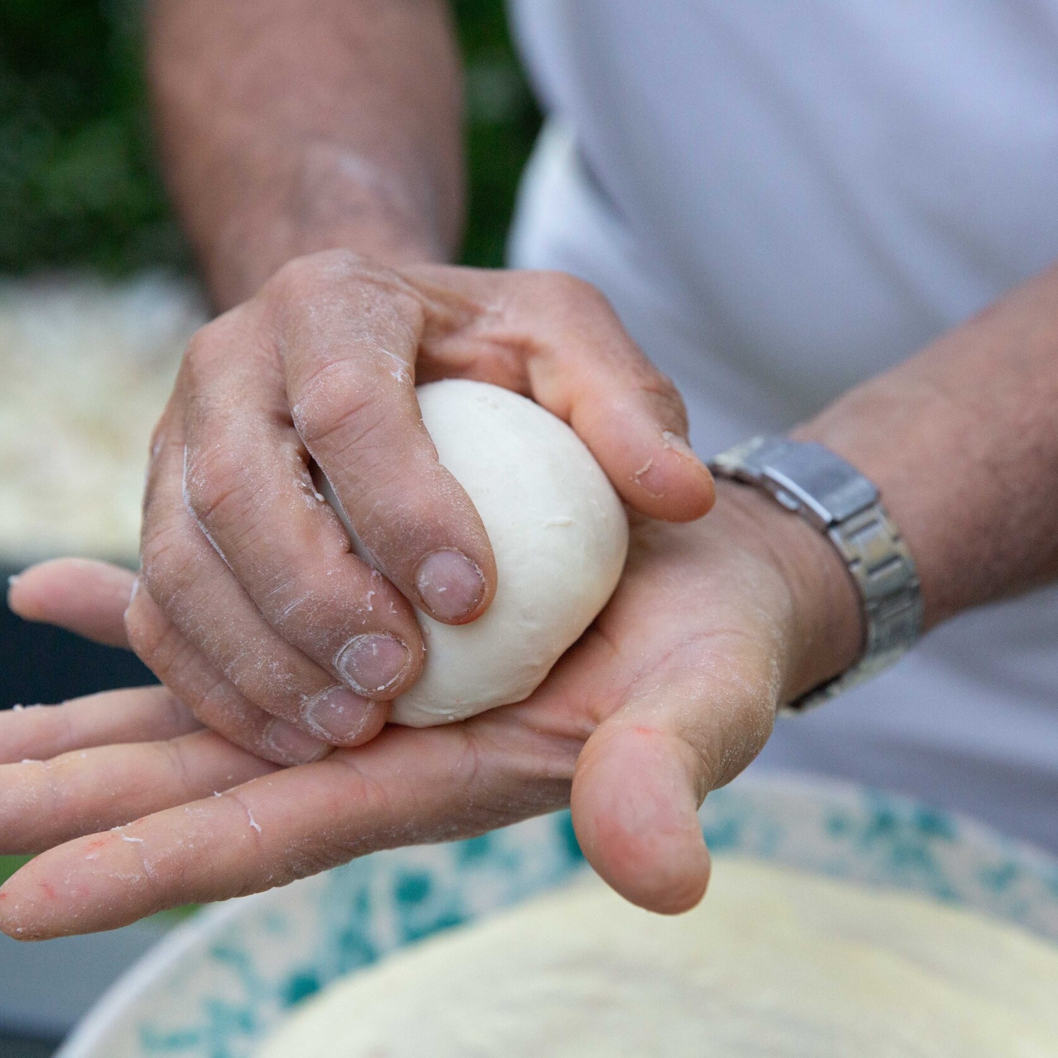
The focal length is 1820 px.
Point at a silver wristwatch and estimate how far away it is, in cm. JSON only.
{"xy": [850, 535], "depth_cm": 36.2}
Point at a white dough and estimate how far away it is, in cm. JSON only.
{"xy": [527, 544], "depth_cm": 34.3}
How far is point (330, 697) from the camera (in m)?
0.33
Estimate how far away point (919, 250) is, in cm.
47.6
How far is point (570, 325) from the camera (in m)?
0.36
